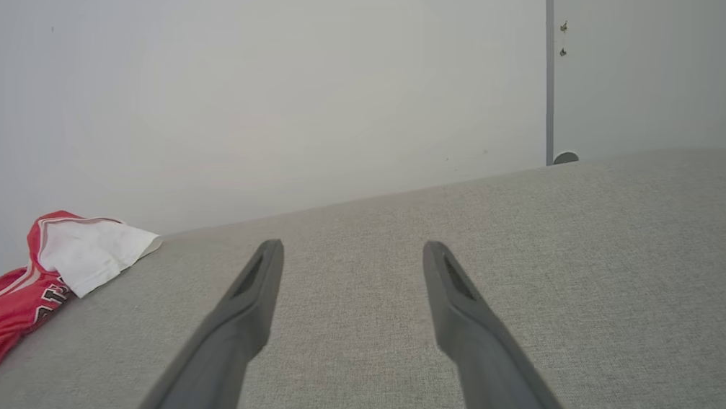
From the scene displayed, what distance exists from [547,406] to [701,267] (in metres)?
0.286

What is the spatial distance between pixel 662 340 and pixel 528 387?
0.721ft

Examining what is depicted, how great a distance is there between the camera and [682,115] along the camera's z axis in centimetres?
64.1

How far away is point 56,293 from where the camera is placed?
1.305ft

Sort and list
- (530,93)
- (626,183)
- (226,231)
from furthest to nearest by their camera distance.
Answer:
1. (530,93)
2. (226,231)
3. (626,183)

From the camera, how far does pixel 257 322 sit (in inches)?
3.32

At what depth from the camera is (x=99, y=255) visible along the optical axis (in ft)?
1.433

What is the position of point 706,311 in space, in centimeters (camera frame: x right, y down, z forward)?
(21.6, 6.8, 22.8)

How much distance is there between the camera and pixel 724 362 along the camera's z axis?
0.201 m

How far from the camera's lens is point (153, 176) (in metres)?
0.681

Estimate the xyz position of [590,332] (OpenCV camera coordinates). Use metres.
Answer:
(0.144, 0.081, 0.234)

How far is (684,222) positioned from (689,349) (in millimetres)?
138

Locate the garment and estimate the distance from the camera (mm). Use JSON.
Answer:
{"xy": [11, 304], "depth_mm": 373}

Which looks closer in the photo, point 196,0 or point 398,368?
point 398,368

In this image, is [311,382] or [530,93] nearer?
[311,382]

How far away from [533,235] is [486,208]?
0.063 metres

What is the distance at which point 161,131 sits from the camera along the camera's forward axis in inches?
24.92

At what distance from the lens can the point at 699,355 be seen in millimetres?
207
